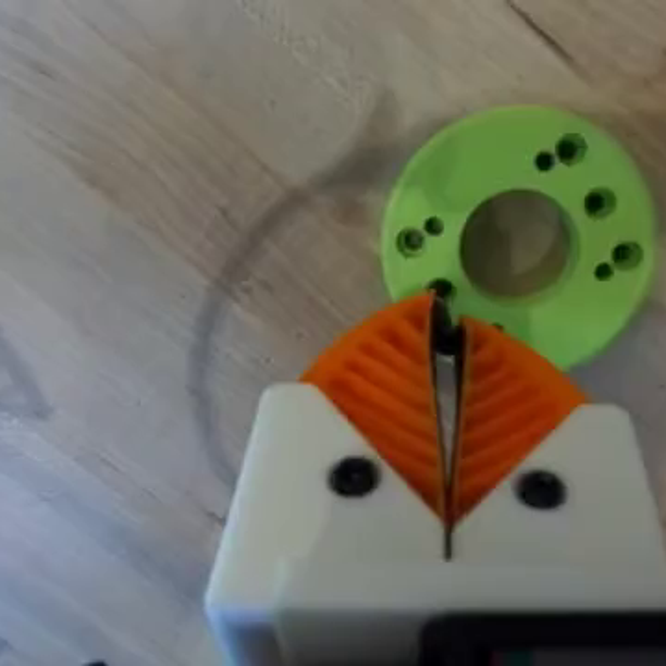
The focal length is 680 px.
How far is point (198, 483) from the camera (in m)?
0.257
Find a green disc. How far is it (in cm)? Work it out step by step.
Pixel: (518, 148)
Edge pixels: (404, 173), (651, 276)
Apparent span = √((651 - 404)² + (276 - 173)²) = 268 px
Actual span ≈ 8.6 cm
Distance = focal length × actual span / apparent span = 680 × 8.6 / 268 = 21.8 cm
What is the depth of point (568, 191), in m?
0.213
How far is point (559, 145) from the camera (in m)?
0.216
